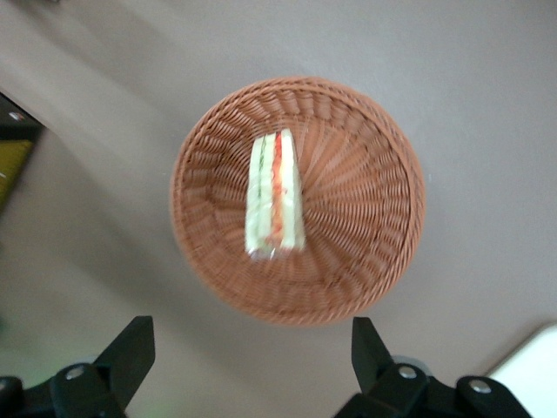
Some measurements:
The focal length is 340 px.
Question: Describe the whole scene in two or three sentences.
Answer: A round, reddish-brown wicker basket sits on a pale grey surface, holding a wrapped, sandwich-like item with pale green, white and orange layers. Two black gripper fingers reach in from the bottom edge. Part of a black and yellow object shows at the left edge, and part of a white object shows in the bottom right corner.

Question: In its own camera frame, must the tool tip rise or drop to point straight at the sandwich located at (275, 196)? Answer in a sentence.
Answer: It's up.

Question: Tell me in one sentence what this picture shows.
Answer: The picture shows a view from above of a layered, sandwich-like item in a round wicker basket on a pale surface, with black gripper fingers at the bottom edge.

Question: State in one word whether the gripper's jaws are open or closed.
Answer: Open

